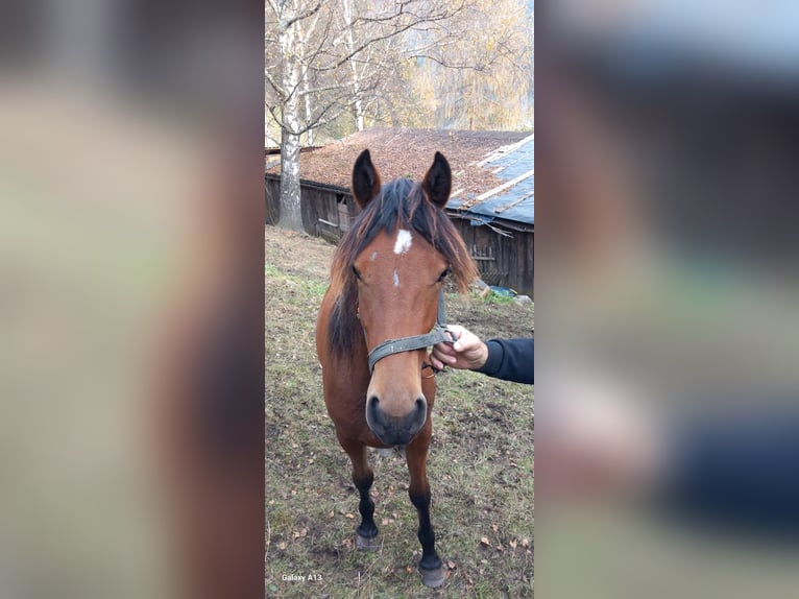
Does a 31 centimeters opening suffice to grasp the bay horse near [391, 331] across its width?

no

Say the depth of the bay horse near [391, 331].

Estimated at 192.9 centimeters.

